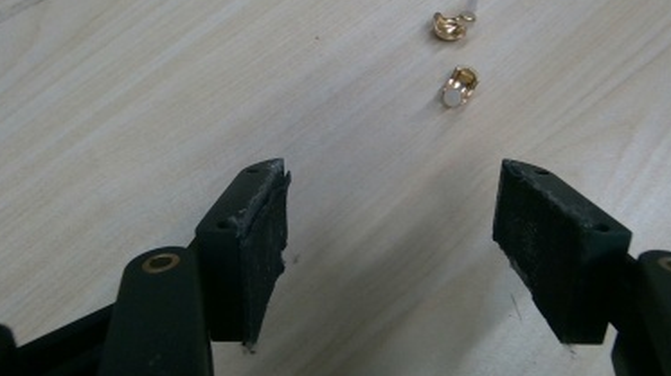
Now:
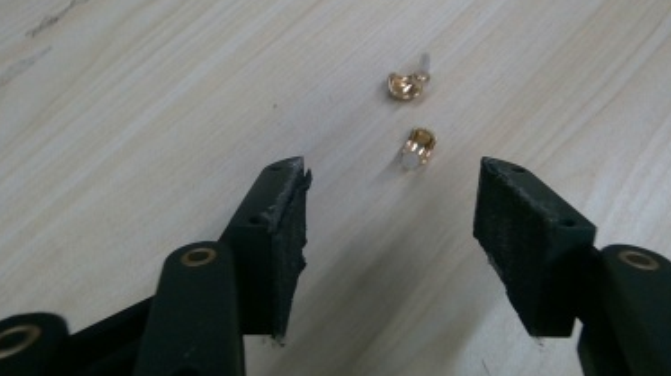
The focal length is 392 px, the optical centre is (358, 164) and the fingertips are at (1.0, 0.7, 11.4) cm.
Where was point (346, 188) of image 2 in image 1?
[385, 121]
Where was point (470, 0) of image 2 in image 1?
out of view
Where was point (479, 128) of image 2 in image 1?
[521, 74]
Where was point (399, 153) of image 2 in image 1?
[440, 91]
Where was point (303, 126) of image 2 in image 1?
[344, 59]
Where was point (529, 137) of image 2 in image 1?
[570, 86]
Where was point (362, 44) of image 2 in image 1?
out of view
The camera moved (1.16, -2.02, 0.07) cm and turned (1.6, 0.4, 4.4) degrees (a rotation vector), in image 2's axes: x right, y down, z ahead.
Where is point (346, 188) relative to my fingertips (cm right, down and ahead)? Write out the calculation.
In image 1: (385, 121)
Lens distortion: small
Without the rotation = (385, 121) rotated by (-1.6, -0.4, -4.4) degrees = (379, 130)
Shift in y = 130 − 188 = -58 px
Pixels from centre = 130 − 164 = -34 px
Depth = (focal length × move down − pixels from centre × move ahead) ÷ shift = (392 × (-2.02) − (-34) × 0.07) ÷ (-58) = (-791.84 − (-2.38)) ÷ (-58) = -789.46 ÷ (-58) = 13.6 cm
Right of the camera = (x − centre x) × depth ÷ focal length = (346 − 358) × 13.6 ÷ 392 = -0.4 cm
Down from the camera = (y − centre y) × depth ÷ focal length = (188 − 164) × 13.6 ÷ 392 = 0.8 cm
From the fingertips = (right, down, depth) − fingertips = (-0.4, 0.8, 13.6) − (1.0, 0.7, 11.4) = (-1.4, 0.1, 2.2) cm
Between the fingers? no
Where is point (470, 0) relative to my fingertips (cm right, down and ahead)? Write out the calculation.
In image 1: out of view, so can't triangulate
Depth ≈ 16.0 cm
Right of the camera = (x − centre x) × depth ÷ focal length = (470 − 358) × 16.0 ÷ 392 = 4.6 cm
Down from the camera = (y − centre y) × depth ÷ focal length = (0 − 164) × 16.0 ÷ 392 = -6.7 cm
From the fingertips = (right, down, depth) − fingertips = (4.6, -6.7, 16.0) − (1.0, 0.7, 11.4) = (3.6, -7.4, 4.6) cm
Between the fingers? no
